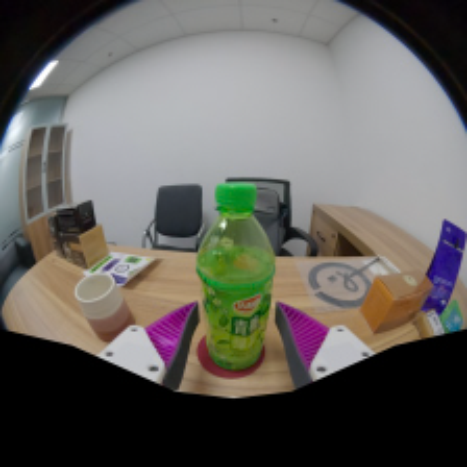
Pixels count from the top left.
Could you figure out which of the white cup and the dark box is farther away? Reply in plain English.
=> From the camera's viewpoint, the farther of the white cup and the dark box is the dark box.
Could you figure out which of the dark red coaster and the round grey dish is farther away? Reply in plain English.
=> From the camera's viewpoint, the farther of the dark red coaster and the round grey dish is the round grey dish.
Could you figure out which of the wooden table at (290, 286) and the green bottle is farther away? Reply in plain English.
=> From the camera's viewpoint, the farther of the wooden table and the green bottle is the wooden table.
will need to grip the green bottle, how wide is it
Reply in plain English.
=> To grasp the green bottle, the gripper must open about 5.5 cm.
